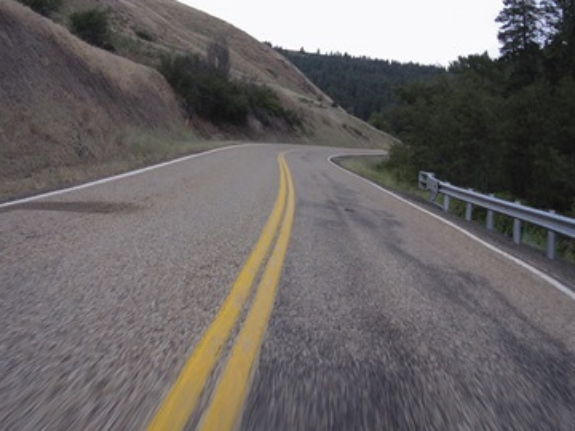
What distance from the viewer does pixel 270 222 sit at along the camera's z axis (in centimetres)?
833

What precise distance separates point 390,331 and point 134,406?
80.3 inches

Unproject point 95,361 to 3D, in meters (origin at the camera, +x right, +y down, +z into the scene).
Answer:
(-1.12, 0.85, 3.12)

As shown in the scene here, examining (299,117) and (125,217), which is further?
(299,117)

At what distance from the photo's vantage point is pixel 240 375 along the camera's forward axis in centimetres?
301

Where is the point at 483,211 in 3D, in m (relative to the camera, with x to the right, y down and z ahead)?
(6.24, -0.14, 16.89)

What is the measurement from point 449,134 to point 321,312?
2159cm

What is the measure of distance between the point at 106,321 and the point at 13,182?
9.77 metres

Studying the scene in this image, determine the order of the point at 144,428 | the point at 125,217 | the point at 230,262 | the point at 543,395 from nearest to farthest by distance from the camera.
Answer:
the point at 144,428 → the point at 543,395 → the point at 230,262 → the point at 125,217

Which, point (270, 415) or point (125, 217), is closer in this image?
point (270, 415)

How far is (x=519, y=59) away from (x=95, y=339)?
46.1 meters

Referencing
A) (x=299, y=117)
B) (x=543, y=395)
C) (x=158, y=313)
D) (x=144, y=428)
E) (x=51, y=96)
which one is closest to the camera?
(x=144, y=428)

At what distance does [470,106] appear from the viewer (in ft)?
80.4

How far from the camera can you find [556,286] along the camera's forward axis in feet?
20.1

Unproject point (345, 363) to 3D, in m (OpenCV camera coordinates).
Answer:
(0.36, 0.91, 3.33)

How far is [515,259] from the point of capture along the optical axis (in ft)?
24.6

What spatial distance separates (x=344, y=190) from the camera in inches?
581

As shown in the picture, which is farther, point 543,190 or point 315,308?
point 543,190

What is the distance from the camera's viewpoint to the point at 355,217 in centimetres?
981

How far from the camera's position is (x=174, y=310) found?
13.4 ft

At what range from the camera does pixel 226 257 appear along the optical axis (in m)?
5.85

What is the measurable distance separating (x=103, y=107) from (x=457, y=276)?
23.7 metres

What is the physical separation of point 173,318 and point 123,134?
2183 cm
